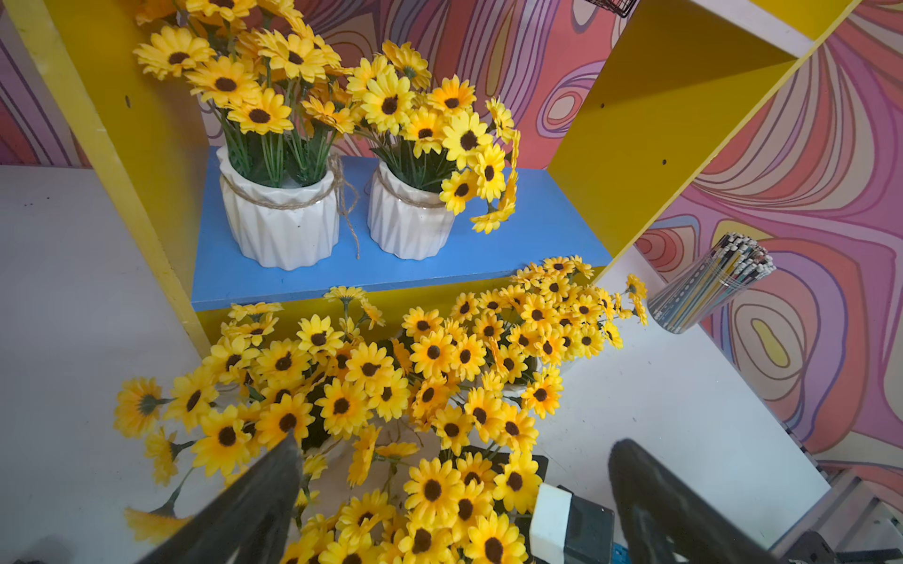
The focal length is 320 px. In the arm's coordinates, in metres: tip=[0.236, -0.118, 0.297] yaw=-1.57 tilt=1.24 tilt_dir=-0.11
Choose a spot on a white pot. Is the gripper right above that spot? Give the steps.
White pot: at (287, 239)
Going straight down, the gripper lands at: (374, 530)
Gap right in the picture ~ -0.109 m
Gap up in the picture ~ 0.167 m
Picture right, in the arm's axes = (cos(yaw), sin(yaw)) = (cos(-1.57), sin(-1.57)) = (0.001, -1.000)
Picture up, in the arm's axes = (-sin(yaw), cos(yaw)) = (1.000, 0.001)
Move = gap right * picture right + gap up * picture up = -0.109 * (0.001, -1.000) + 0.167 * (1.000, 0.001) = (0.167, 0.109) m
Goal = tip + move = (0.236, -0.118) + (0.167, 0.109) = (0.403, -0.009) m
Length of the move = sqrt(0.167**2 + 0.109**2) = 0.199 m
Lined up (within 0.02 m)? 0.199 >= 0.02, so no
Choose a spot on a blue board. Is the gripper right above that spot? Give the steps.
Blue board: at (547, 230)
Going straight down, the gripper lands at: (374, 530)
Gap right in the picture ~ 0.184 m
Gap up in the picture ~ 0.327 m
Picture right, in the arm's axes = (cos(yaw), sin(yaw)) = (cos(-1.57), sin(-1.57)) = (0.001, -1.000)
Picture up, in the arm's axes = (-sin(yaw), cos(yaw)) = (1.000, 0.001)
Move = gap right * picture right + gap up * picture up = 0.184 * (0.001, -1.000) + 0.327 * (1.000, 0.001) = (0.327, -0.184) m
Goal = tip + move = (0.236, -0.118) + (0.327, -0.184) = (0.563, -0.302) m
Length of the move = sqrt(0.327**2 + (-0.184)**2) = 0.375 m
Lined up (within 0.02 m)? 0.375 >= 0.02, so no
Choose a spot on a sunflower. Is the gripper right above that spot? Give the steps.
Sunflower: at (174, 53)
Going straight down, the gripper lands at: (374, 530)
Gap right in the picture ~ -0.172 m
Gap up in the picture ~ 0.185 m
Picture right, in the arm's axes = (cos(yaw), sin(yaw)) = (cos(-1.57), sin(-1.57)) = (0.001, -1.000)
Picture up, in the arm's axes = (-sin(yaw), cos(yaw)) = (1.000, 0.001)
Move = gap right * picture right + gap up * picture up = -0.172 * (0.001, -1.000) + 0.185 * (1.000, 0.001) = (0.185, 0.172) m
Goal = tip + move = (0.236, -0.118) + (0.185, 0.172) = (0.421, 0.054) m
Length of the move = sqrt(0.185**2 + 0.172**2) = 0.253 m
Lined up (within 0.02 m)? 0.253 >= 0.02, so no
